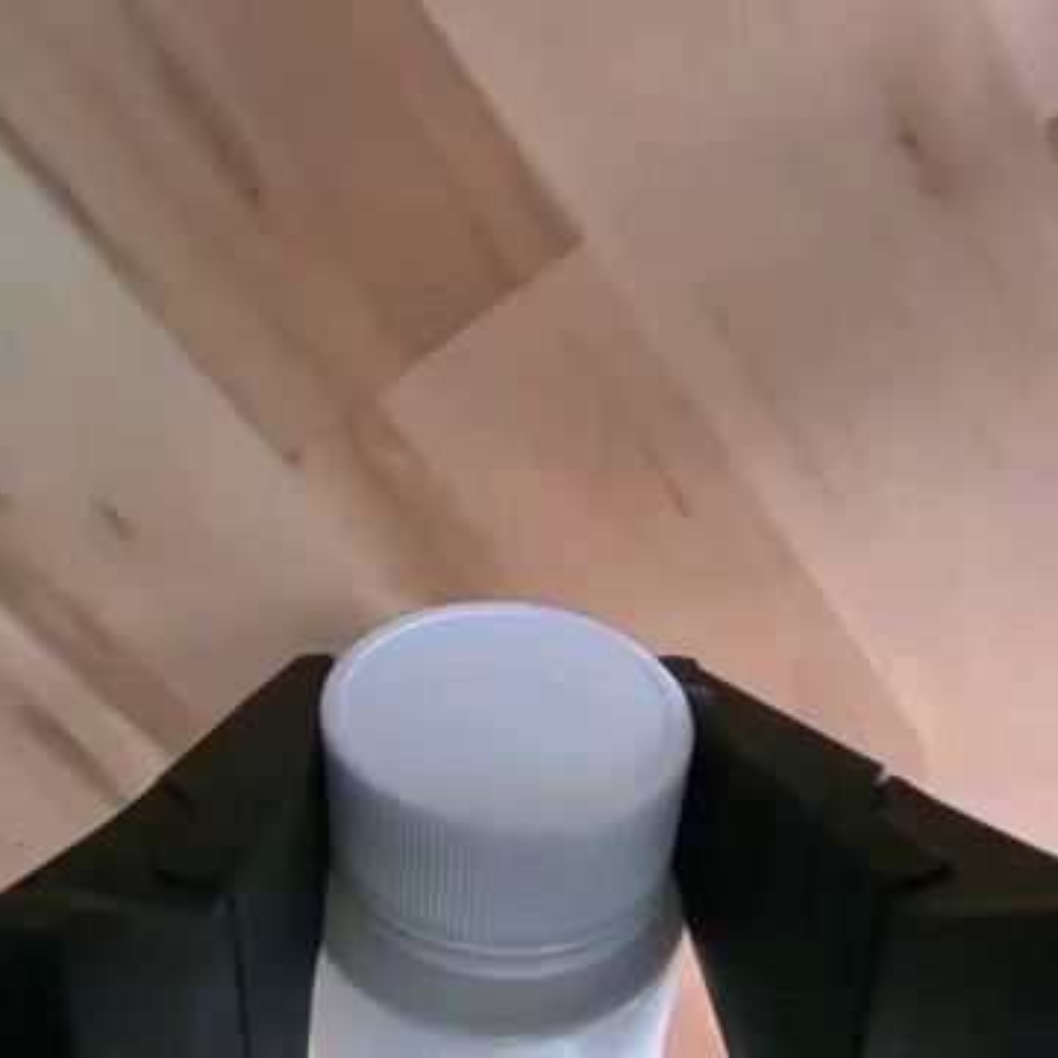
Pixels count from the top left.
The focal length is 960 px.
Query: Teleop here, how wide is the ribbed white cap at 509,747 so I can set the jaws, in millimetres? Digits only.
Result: 31
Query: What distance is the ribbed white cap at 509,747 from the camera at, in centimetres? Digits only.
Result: 8.4
